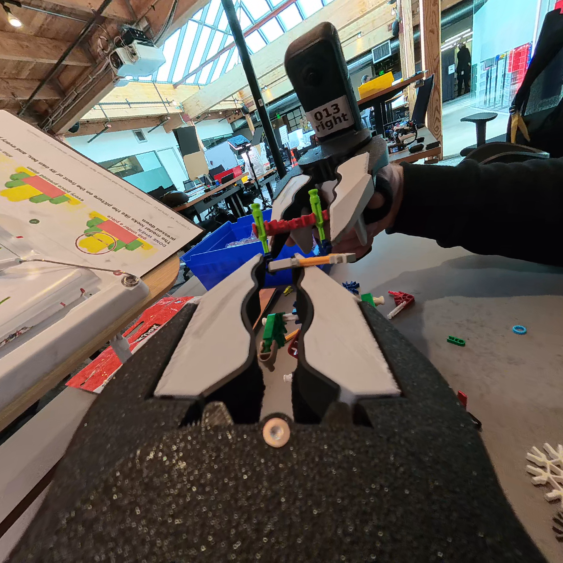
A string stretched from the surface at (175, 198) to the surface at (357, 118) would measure 215.9 centimetres.
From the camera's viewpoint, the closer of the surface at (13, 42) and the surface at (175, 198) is the surface at (175, 198).
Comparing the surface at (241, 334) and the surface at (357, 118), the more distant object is the surface at (357, 118).
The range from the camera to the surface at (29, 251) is 18.9 centimetres.
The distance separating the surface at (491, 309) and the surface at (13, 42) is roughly 592.3 centimetres.
